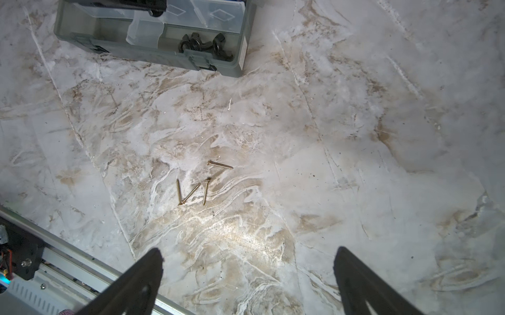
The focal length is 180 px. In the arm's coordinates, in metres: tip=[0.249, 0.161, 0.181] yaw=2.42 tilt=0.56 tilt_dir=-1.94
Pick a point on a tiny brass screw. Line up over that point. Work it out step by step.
Tiny brass screw: at (207, 179)
Going straight down, the gripper lands at: (270, 199)
Error right in the image ≈ -0.097 m
Error up in the image ≈ 0.025 m
Image right, in the arm's axes = (cos(yaw), sin(yaw)) = (cos(2.42), sin(2.42)) = (-0.751, 0.661)
Image up, in the arm's axes = (-sin(yaw), cos(yaw)) = (-0.661, -0.751)
Move = error right × image right + error up × image up = -0.097 × (-0.751, 0.661) + 0.025 × (-0.661, -0.751) = (0.056, -0.083) m
Goal = tip + move = (0.249, 0.161) + (0.056, -0.083) = (0.305, 0.078) m
Distance to move = √(0.056² + (-0.083)²) = 0.100 m
Already lined up (within 0.02 m)? 0.100 ≥ 0.02, so no
